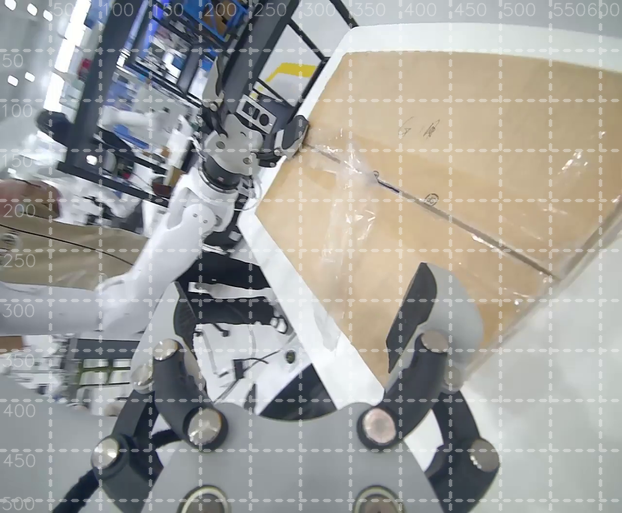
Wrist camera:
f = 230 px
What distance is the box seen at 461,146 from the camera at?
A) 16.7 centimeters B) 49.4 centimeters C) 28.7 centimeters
A)
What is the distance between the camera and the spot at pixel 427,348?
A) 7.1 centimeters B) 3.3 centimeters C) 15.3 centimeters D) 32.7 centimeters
A)
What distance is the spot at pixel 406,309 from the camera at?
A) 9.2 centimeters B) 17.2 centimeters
A)
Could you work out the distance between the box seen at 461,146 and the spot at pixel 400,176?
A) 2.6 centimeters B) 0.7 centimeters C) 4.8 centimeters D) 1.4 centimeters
C)
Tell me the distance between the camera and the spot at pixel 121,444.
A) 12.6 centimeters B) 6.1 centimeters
B)
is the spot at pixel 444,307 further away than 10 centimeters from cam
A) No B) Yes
A)
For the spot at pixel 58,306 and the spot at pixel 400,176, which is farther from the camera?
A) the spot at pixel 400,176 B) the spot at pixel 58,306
B)
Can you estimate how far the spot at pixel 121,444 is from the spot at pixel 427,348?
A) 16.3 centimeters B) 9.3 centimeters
B)
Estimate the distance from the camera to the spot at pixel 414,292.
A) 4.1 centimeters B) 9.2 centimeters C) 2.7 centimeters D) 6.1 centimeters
B)
